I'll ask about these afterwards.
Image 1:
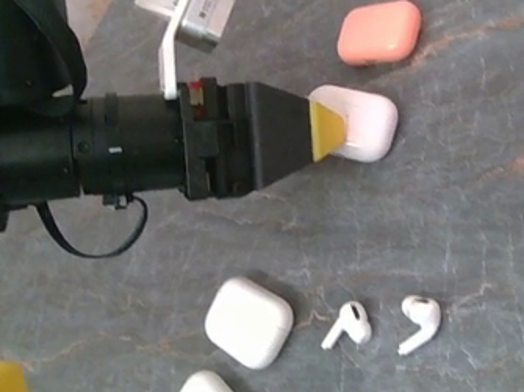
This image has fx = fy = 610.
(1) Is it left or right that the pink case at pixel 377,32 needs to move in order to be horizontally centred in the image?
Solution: Left
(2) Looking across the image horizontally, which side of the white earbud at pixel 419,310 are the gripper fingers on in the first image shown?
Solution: Left
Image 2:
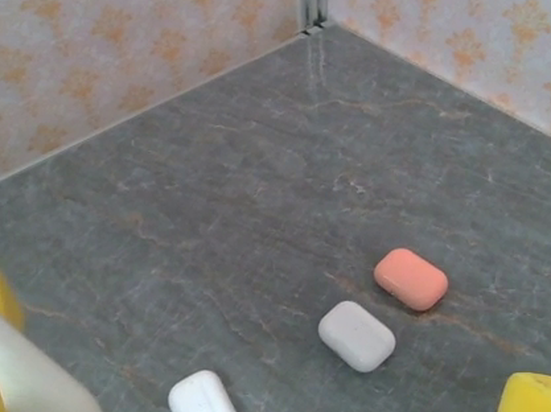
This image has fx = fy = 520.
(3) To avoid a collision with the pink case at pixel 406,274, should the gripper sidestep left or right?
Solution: Left
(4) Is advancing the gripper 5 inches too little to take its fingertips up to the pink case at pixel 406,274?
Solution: Yes
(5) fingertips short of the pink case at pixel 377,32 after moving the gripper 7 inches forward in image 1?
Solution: Yes
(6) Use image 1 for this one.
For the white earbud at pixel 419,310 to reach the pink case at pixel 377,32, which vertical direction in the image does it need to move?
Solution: Up
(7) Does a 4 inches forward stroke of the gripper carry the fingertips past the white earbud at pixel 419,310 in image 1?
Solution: No
